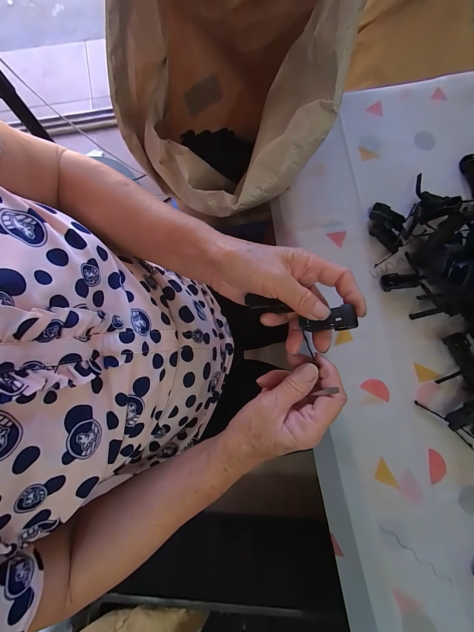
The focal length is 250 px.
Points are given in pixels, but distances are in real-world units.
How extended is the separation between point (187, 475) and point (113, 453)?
74 millimetres

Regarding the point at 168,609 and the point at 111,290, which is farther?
the point at 168,609

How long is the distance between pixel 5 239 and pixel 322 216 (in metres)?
0.340

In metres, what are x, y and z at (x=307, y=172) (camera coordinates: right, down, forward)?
(0.101, -0.205, 0.351)

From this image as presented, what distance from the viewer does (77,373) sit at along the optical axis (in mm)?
193

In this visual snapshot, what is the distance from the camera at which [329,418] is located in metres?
0.207

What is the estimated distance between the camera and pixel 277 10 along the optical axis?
0.359m

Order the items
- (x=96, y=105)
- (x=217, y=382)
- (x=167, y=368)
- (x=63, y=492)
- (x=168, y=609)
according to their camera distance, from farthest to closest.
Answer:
(x=96, y=105)
(x=168, y=609)
(x=217, y=382)
(x=167, y=368)
(x=63, y=492)

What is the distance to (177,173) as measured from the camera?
1.205ft

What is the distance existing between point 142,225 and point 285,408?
0.224 metres

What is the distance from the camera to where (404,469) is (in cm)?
29.6

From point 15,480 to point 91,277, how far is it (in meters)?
0.154

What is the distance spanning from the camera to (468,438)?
303 mm

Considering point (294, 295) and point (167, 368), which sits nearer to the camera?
point (294, 295)

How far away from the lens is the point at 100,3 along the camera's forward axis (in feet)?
3.674

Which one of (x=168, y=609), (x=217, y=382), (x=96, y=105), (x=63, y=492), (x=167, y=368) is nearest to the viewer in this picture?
(x=63, y=492)

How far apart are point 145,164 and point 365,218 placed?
35.0 centimetres

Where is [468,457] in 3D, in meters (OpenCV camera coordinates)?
(0.283, 0.173, 0.301)

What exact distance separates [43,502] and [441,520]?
0.409 m

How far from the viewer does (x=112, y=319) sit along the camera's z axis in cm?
23.0

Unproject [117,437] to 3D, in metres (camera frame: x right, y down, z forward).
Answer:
(-0.113, 0.115, 0.232)

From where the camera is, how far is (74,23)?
3.612 ft

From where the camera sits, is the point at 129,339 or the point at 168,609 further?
the point at 168,609
